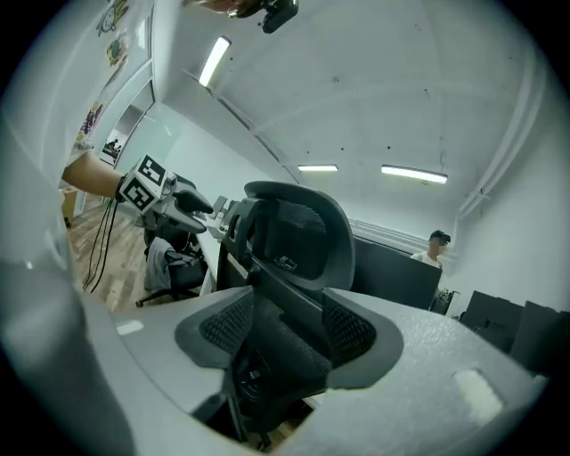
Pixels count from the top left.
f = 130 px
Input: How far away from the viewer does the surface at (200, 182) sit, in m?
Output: about 2.65 m
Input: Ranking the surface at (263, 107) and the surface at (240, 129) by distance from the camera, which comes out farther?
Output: the surface at (240, 129)
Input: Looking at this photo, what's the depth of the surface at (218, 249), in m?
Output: about 0.97 m
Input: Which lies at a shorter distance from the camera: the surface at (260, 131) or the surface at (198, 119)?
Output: the surface at (198, 119)
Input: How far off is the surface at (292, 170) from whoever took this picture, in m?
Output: about 4.31 m
